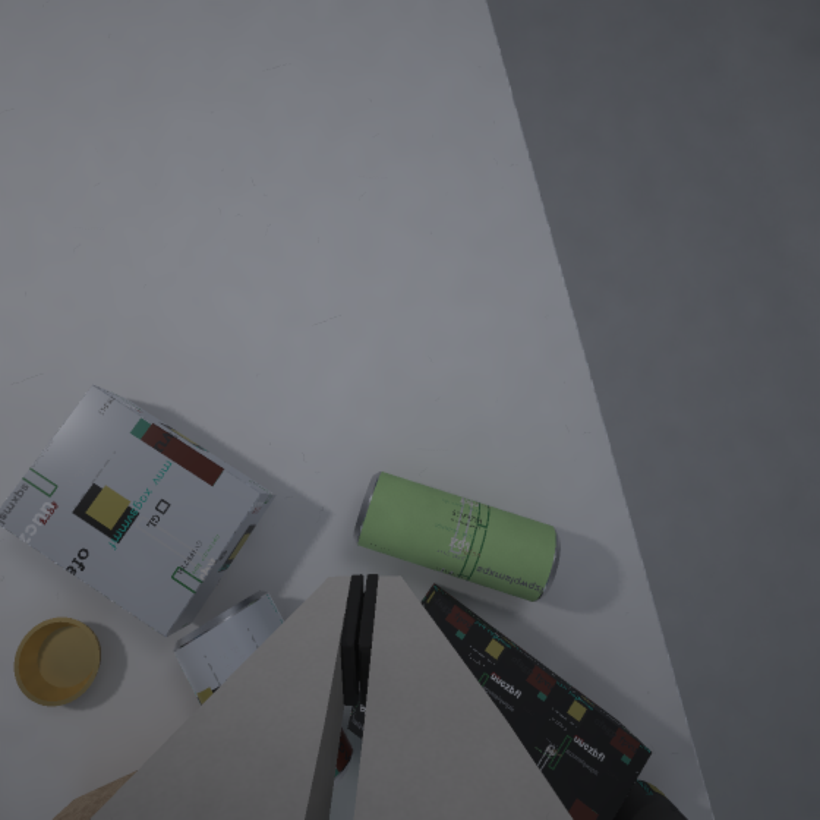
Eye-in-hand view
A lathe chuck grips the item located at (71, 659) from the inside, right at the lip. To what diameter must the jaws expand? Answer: 50 mm.
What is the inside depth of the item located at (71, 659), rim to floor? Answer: 12 mm.
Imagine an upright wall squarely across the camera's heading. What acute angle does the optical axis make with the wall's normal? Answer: 80 degrees.
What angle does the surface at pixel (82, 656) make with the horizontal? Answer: 0 degrees.
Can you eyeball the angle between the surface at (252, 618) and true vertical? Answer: 43 degrees.
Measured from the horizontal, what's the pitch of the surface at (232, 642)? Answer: 17 degrees.
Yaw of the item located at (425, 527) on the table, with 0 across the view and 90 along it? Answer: 18 degrees.
